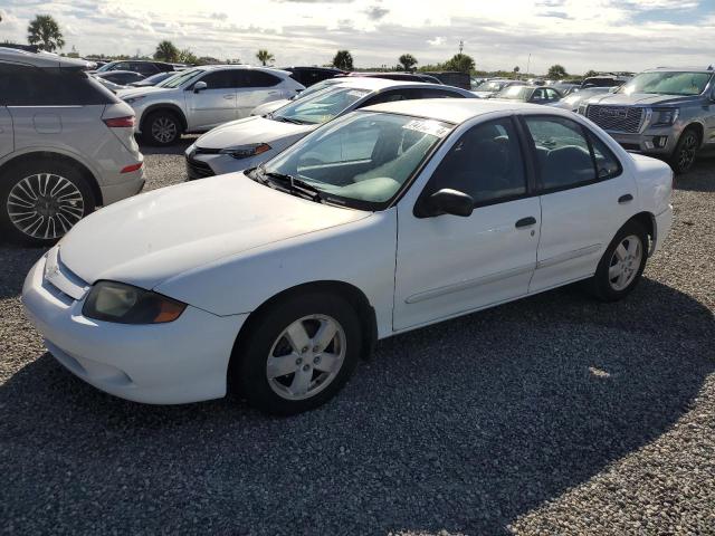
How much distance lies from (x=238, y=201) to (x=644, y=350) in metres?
2.83

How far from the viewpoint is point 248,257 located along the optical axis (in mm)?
2805

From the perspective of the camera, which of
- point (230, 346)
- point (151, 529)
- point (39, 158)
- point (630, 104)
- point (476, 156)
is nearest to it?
point (151, 529)

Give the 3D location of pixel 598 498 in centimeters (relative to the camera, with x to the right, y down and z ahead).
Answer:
(106, 101, 264)

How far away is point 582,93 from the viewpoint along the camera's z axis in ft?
56.4

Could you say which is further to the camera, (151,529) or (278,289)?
(278,289)

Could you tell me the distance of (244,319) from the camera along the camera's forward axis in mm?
2762

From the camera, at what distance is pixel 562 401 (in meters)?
3.39

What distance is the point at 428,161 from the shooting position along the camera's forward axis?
3.46 meters

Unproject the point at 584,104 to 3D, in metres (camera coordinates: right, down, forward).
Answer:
(4.41, -3.17, 11.66)

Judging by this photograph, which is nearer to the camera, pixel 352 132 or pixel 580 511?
pixel 580 511

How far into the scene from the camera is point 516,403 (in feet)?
11.0

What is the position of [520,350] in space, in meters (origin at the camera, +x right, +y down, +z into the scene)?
(1.07, 0.54, 3.97)

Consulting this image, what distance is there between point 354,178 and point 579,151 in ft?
5.71

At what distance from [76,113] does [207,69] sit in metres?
7.76

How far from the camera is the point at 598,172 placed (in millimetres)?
4324

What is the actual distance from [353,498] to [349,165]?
2.07 m

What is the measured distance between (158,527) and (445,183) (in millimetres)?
2267

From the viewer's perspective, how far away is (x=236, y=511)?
8.05 ft

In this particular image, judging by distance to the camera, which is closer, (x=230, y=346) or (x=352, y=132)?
(x=230, y=346)

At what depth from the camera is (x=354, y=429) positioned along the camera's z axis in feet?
9.98

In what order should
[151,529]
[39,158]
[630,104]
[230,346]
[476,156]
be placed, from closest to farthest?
[151,529] < [230,346] < [476,156] < [39,158] < [630,104]

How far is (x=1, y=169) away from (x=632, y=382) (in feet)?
17.5
